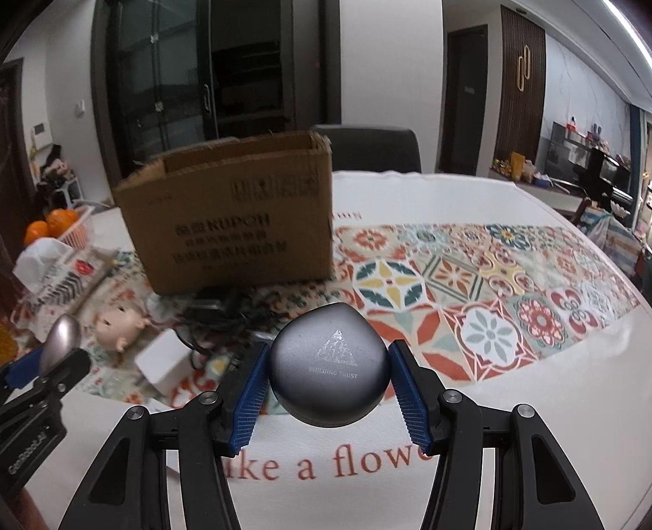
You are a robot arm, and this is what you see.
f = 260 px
From where the picture was taken, pixel (538, 370) is about 18.7 cm away.
The distance between the lens and pixel (360, 431) is 16.8 cm.
Pixel (197, 143) and pixel (381, 403) are 168.0 cm apart.
